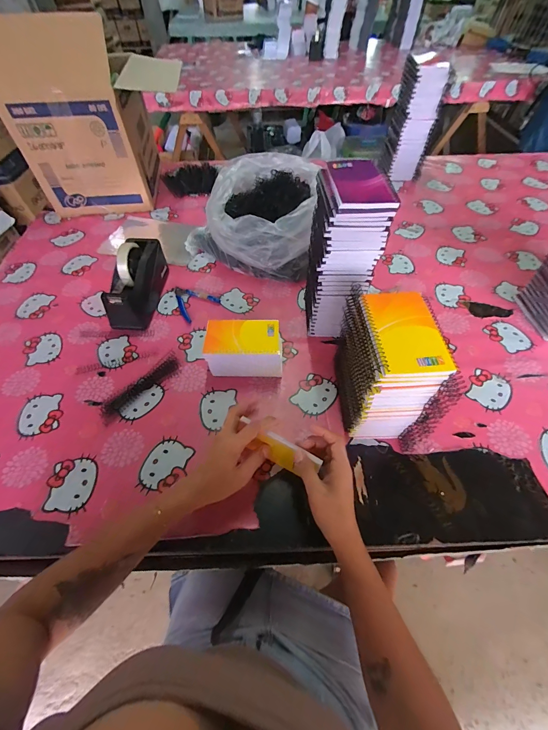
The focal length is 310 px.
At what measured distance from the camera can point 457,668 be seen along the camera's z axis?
104.8cm

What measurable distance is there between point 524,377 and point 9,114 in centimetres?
129.1

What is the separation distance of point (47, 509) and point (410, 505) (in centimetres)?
54.0

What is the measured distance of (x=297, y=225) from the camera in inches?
26.42

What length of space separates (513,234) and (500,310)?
33.5 centimetres

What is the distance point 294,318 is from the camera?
2.239 ft

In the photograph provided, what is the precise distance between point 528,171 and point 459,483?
123.4cm

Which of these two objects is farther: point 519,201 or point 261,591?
point 519,201

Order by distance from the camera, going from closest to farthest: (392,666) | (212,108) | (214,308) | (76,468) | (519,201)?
1. (392,666)
2. (76,468)
3. (214,308)
4. (519,201)
5. (212,108)

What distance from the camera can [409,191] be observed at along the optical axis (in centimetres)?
99.2

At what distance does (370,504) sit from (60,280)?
2.800 ft

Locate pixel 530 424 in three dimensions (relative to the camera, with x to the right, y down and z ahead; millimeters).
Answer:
(439, 101, 544)

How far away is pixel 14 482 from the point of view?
0.486 metres

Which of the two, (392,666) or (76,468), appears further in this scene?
(76,468)

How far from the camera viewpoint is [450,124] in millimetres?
2047

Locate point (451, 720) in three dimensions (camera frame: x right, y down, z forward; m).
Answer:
(0.171, 0.342, 0.313)

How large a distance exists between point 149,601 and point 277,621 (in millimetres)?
903

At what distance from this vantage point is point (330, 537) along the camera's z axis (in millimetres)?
386

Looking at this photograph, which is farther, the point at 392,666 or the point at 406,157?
the point at 406,157

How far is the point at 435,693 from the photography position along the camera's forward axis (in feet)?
1.059

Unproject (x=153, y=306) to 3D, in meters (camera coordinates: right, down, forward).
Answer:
(-0.270, -0.133, 0.689)

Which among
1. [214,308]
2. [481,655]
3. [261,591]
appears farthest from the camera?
[481,655]

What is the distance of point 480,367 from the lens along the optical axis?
0.604m
